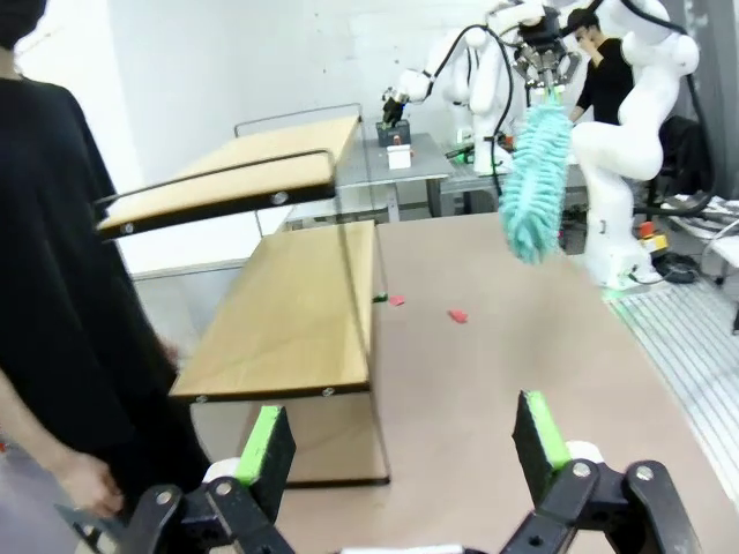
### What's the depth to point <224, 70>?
Point <224, 70> sits about 2.72 metres away.

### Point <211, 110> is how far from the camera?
Depth: 2.51 metres.

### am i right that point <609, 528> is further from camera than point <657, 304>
No

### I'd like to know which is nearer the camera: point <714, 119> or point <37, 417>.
Going with point <37, 417>.

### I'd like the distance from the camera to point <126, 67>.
Maybe 1.50 metres.

